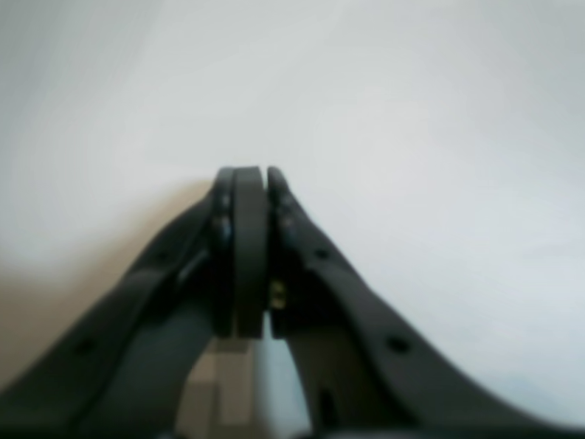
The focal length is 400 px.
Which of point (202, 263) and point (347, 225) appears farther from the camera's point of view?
point (347, 225)

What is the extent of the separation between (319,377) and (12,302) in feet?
0.331

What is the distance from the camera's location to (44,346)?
11.6 centimetres

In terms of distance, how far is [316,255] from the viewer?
0.278 feet

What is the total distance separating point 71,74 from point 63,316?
0.267 feet

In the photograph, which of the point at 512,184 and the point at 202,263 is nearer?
the point at 202,263

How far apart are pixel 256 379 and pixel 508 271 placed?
7.5cm

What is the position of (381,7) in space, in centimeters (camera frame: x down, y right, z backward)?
(-6.7, 2.7, -12.9)

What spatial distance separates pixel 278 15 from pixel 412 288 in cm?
9.5

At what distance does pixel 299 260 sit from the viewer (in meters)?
0.085

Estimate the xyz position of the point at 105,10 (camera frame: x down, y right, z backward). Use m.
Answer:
(-0.074, -0.066, -0.133)

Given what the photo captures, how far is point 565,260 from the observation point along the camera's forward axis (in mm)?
117

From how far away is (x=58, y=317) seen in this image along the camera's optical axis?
0.117 meters

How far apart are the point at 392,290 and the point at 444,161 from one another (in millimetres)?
40

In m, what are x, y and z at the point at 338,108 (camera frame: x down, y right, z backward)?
(-0.034, 0.013, -0.125)

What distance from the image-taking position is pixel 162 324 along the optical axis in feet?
0.239

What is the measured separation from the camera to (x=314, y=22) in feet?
0.424

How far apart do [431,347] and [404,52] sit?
0.095 metres

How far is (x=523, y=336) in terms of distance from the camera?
4.49 inches

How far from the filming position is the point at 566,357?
0.371ft

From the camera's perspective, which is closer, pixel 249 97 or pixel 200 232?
pixel 200 232
